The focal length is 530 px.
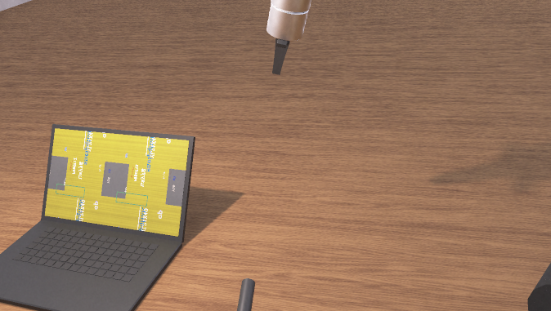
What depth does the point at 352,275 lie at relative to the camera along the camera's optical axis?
93.7cm

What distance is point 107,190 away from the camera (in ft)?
3.569

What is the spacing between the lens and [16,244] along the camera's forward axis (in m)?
1.054

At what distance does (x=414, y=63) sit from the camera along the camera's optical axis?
6.452ft

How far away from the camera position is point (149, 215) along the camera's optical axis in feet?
3.464

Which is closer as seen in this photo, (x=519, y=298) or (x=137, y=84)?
(x=519, y=298)

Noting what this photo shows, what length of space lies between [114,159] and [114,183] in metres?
0.049

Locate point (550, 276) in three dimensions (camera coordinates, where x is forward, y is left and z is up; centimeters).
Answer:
(70.1, -36.1, -15.9)

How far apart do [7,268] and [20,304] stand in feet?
0.380

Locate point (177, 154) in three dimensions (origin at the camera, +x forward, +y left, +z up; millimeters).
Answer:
(1047, 195, 2)

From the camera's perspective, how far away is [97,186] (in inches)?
43.12

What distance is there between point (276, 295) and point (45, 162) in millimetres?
834

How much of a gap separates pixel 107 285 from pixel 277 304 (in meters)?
0.307

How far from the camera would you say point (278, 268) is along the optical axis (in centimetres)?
96.3

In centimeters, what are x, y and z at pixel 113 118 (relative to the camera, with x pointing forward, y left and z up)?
(165.5, 51.4, 11.6)

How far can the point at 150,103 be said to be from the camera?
69.22 inches

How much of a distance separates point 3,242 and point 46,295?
0.244 meters

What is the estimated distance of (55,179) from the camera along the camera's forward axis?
1127 mm

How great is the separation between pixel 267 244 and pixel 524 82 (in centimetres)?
115.4
